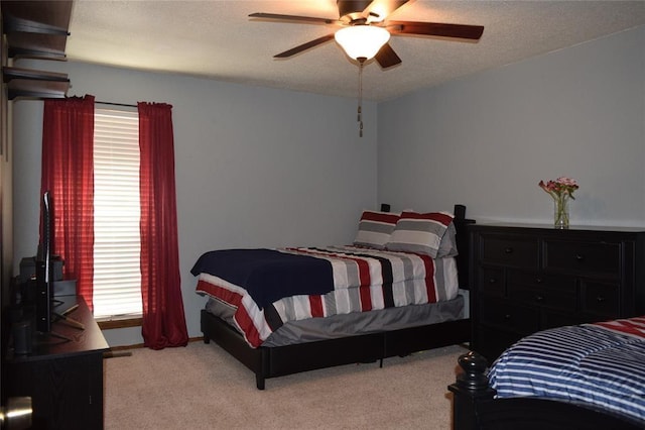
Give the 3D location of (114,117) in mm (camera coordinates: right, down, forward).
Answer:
(-1760, -822, 4328)

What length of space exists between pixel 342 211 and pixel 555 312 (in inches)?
102

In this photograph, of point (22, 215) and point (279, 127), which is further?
point (279, 127)

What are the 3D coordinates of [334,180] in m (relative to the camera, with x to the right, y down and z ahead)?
(0.12, -0.37, 5.38)

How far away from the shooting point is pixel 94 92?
4238 mm

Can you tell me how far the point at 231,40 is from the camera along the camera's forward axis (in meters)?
3.56

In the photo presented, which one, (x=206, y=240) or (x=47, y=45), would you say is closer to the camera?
(x=47, y=45)

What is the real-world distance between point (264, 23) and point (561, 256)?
2379 millimetres

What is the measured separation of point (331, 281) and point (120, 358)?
187cm

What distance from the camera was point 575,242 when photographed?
3137 millimetres

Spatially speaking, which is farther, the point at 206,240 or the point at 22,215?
the point at 206,240

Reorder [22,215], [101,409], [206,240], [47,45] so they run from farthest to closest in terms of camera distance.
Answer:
1. [206,240]
2. [22,215]
3. [47,45]
4. [101,409]

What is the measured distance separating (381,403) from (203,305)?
2158mm

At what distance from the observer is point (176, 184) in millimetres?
4574

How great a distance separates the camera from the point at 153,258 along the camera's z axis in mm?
4363

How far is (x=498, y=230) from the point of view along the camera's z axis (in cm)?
363

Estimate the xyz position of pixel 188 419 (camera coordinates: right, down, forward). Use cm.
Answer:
(-77, 118, 295)

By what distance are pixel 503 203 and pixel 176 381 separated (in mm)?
2890

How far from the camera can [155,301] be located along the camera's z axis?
439 centimetres

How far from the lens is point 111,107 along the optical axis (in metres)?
4.30

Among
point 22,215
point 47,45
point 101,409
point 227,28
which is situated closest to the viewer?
point 101,409

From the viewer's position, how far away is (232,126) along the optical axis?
4828mm

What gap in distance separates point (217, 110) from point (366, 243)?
1898 mm
